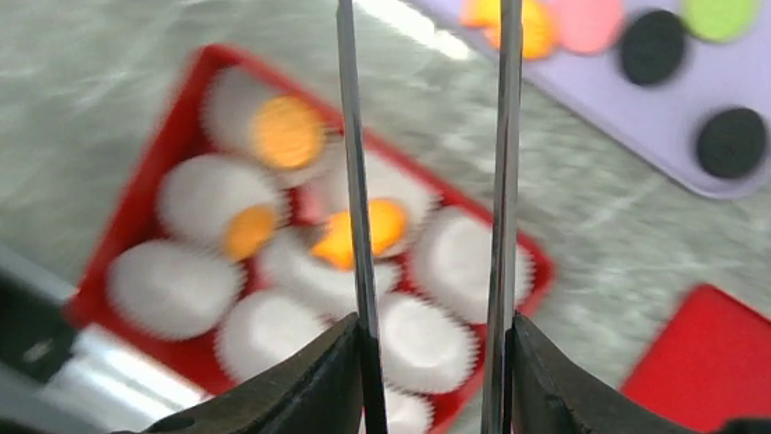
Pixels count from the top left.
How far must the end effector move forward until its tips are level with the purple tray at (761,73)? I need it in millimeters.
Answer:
238
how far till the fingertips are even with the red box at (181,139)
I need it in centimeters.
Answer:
20.0
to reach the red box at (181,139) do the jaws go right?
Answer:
no
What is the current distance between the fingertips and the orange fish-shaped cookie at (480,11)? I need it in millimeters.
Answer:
261
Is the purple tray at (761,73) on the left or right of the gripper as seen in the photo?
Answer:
right
